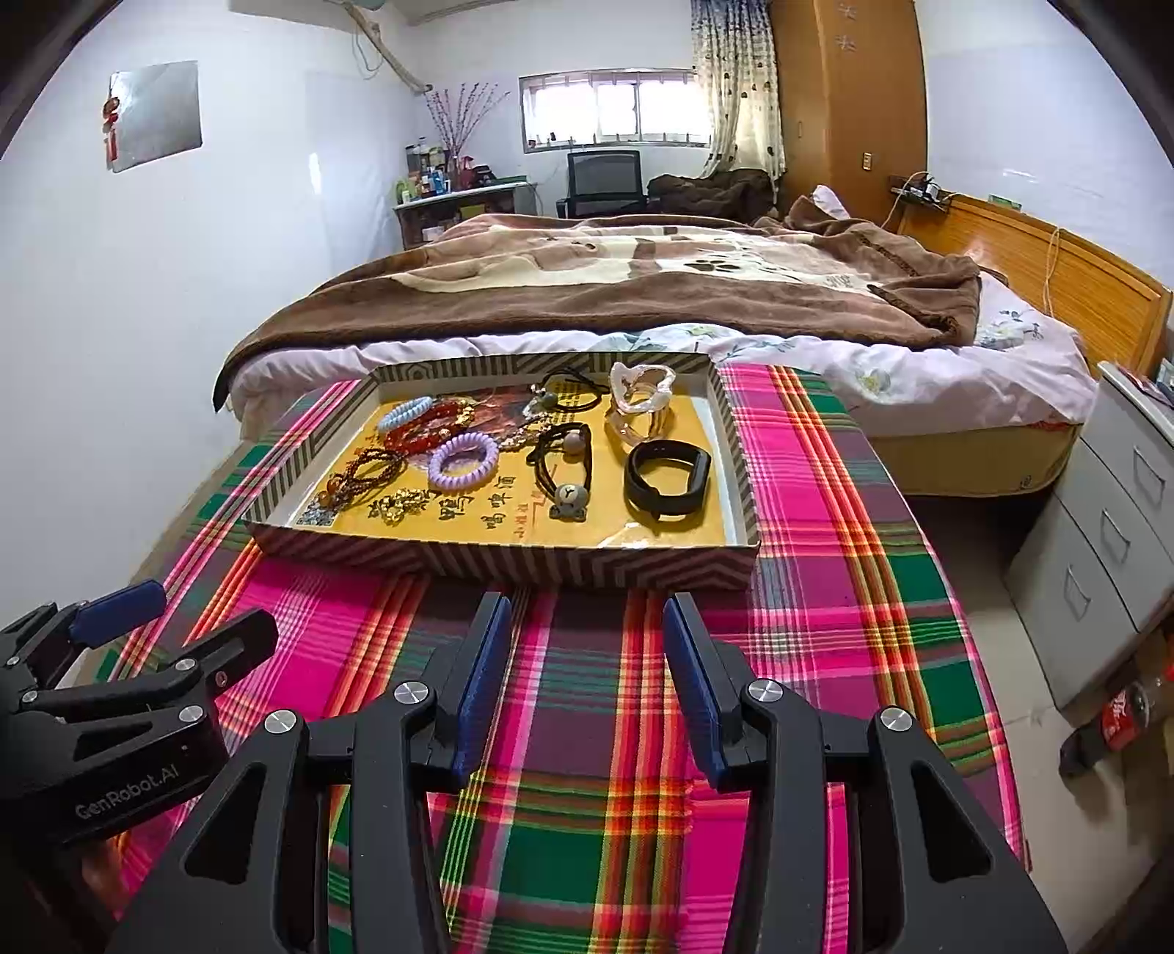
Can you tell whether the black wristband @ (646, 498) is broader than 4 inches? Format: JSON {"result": false}
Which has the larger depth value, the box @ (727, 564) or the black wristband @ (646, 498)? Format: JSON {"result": "black wristband"}
